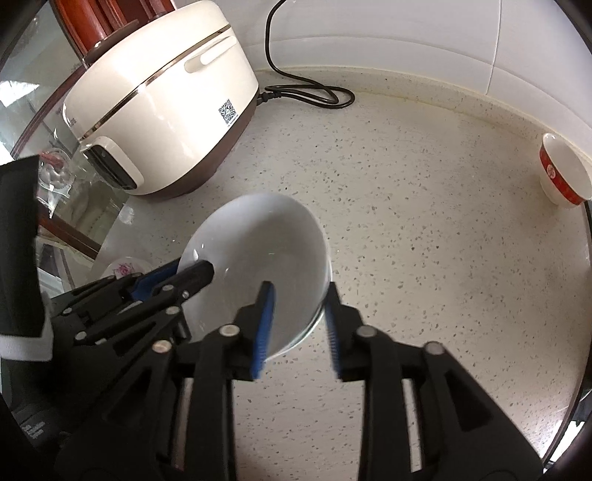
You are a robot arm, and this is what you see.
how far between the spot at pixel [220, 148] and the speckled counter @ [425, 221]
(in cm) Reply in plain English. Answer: The distance of the spot at pixel [220, 148] from the speckled counter @ [425, 221] is about 22.9 cm.
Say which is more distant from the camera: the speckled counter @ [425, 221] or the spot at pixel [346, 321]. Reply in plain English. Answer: Looking at the speckled counter @ [425, 221] and the spot at pixel [346, 321], the one further back is the speckled counter @ [425, 221].
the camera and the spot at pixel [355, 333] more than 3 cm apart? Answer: yes
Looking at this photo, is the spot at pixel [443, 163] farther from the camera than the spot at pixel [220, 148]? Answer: no
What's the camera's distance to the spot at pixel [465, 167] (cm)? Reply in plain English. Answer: The range from the camera to the spot at pixel [465, 167] is 18.0 cm.
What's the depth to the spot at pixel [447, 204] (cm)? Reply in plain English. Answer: In this image, the depth of the spot at pixel [447, 204] is roughly 17.1 cm.
